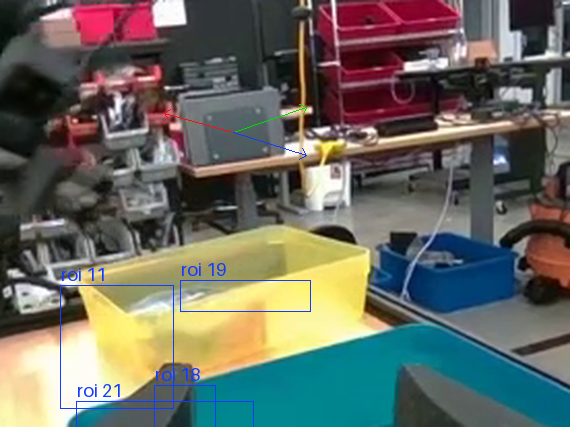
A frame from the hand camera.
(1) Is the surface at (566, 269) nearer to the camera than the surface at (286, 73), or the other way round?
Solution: the surface at (566, 269)
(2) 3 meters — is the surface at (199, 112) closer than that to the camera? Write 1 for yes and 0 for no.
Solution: 1
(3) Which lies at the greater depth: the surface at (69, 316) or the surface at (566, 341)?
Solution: the surface at (566, 341)
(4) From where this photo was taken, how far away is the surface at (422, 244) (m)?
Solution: 3.14 meters
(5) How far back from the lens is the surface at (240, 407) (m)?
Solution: 0.42 meters
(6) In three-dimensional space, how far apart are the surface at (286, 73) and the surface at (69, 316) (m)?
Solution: 3.17 meters
